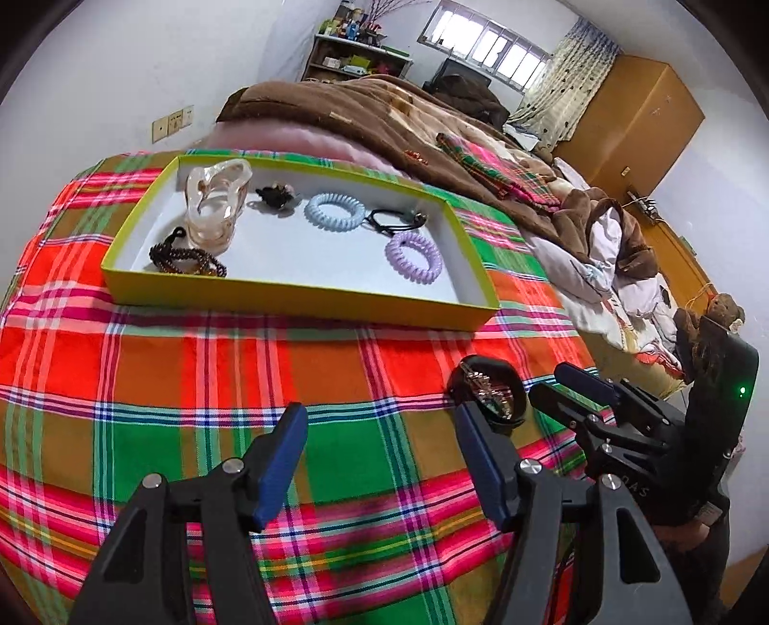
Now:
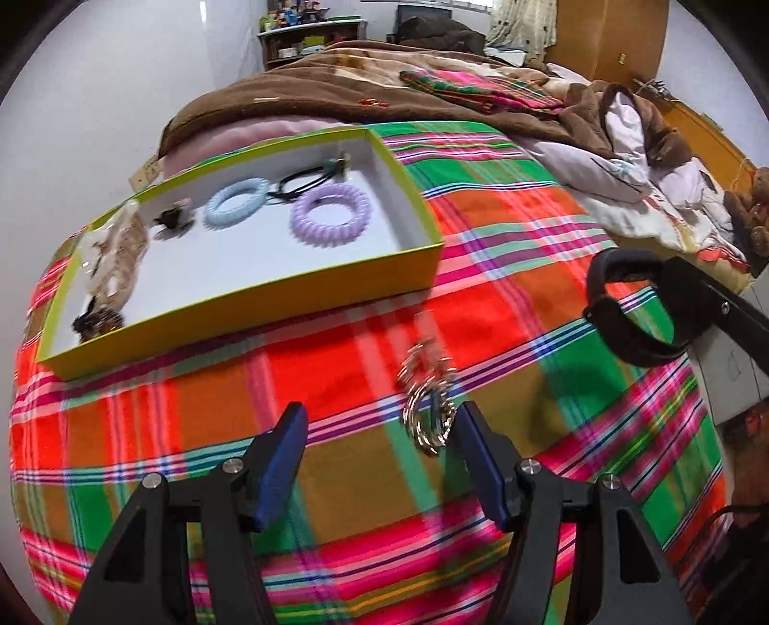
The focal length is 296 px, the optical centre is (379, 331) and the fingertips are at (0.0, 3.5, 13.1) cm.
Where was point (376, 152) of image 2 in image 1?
[445, 219]
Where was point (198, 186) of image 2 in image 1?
[298, 179]
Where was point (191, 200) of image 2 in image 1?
[293, 189]
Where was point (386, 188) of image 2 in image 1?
[448, 251]
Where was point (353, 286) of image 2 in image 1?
[434, 316]
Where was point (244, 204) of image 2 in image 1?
[347, 218]
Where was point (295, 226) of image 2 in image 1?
[392, 257]
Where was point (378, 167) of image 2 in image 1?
[442, 230]
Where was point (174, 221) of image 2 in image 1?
[280, 202]
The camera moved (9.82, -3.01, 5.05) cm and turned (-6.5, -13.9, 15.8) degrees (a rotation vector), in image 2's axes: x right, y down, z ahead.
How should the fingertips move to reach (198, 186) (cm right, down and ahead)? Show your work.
Match in image 1: (298, 179)
Lens distortion: too large to triangulate
Depth ≈ 19.2 cm
Right of the camera ≈ -15.2 cm
Down from the camera ≈ -12.2 cm
From the fingertips = (right, down, depth) − fingertips = (-15.2, -12.2, 19.2) − (0.0, 3.5, 13.1) = (-15.2, -15.7, 6.1) cm
Is that point where the fingertips would close? no
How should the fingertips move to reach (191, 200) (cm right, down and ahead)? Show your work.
Match in image 1: (293, 189)
Lens distortion: too large to triangulate
Depth ≈ 19.1 cm
Right of the camera ≈ -15.6 cm
Down from the camera ≈ -10.9 cm
From the fingertips = (right, down, depth) − fingertips = (-15.6, -10.9, 19.1) − (0.0, 3.5, 13.1) = (-15.6, -14.4, 6.0) cm
Is that point where the fingertips would close? no
